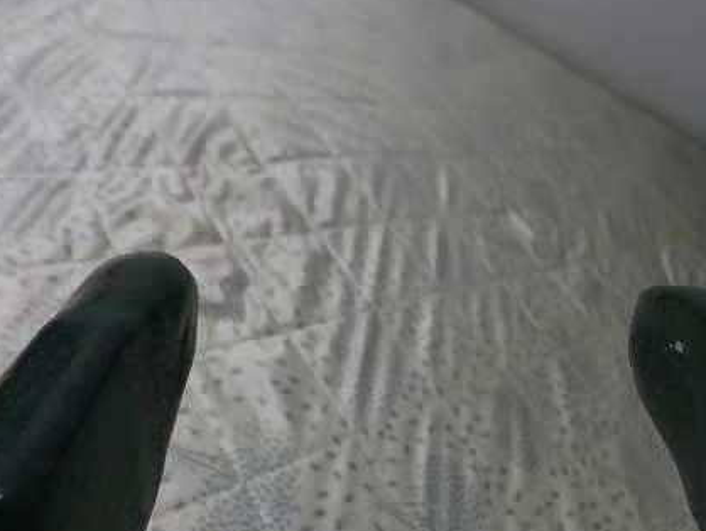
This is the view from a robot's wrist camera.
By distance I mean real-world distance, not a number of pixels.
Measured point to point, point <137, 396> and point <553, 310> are 725 millimetres apart.
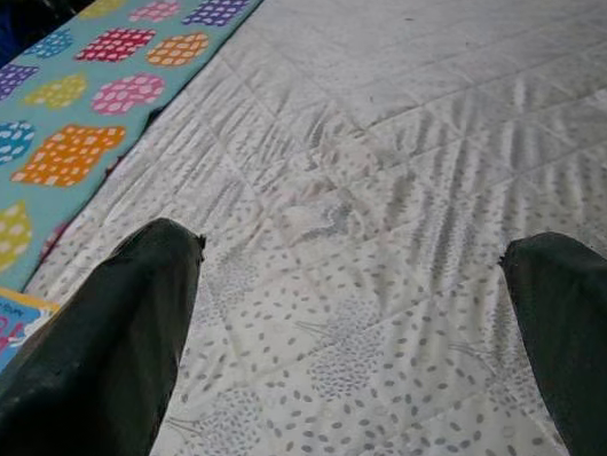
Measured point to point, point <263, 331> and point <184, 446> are 123 millimetres apart.
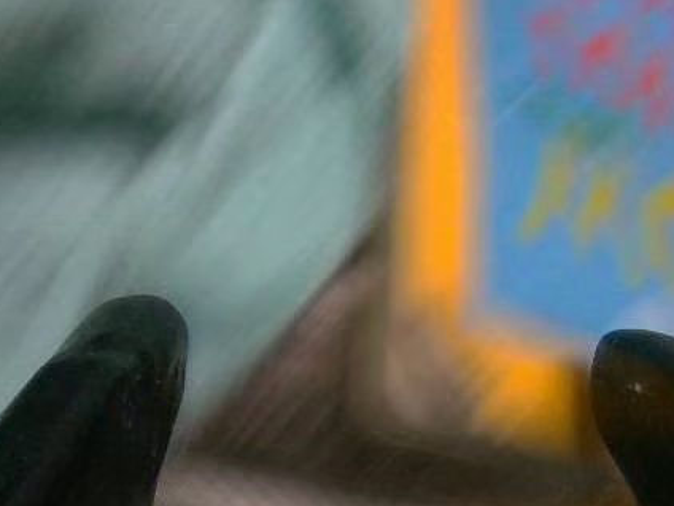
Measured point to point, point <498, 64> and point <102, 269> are 87 millimetres apart.
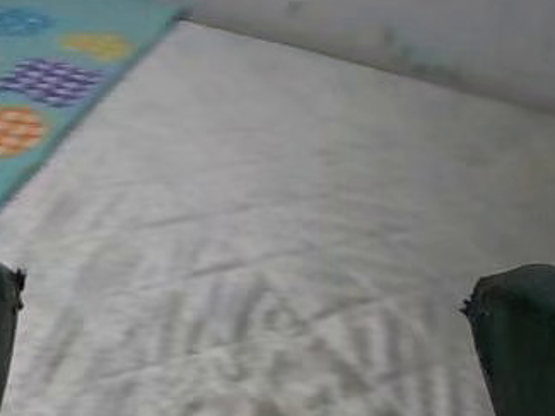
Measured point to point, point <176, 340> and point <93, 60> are 627 millimetres apart.
